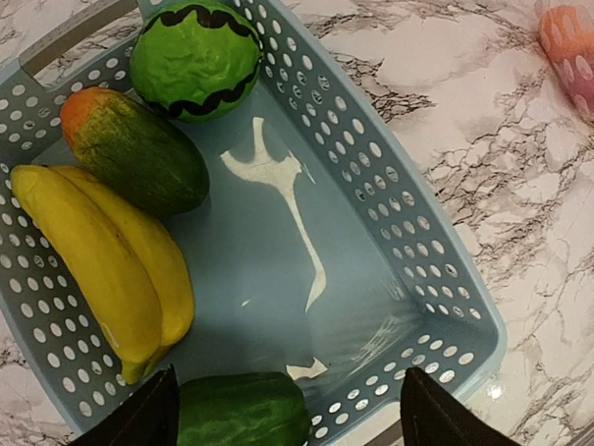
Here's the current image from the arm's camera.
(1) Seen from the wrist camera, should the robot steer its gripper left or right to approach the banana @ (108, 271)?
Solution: left
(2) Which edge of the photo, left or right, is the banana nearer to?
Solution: left
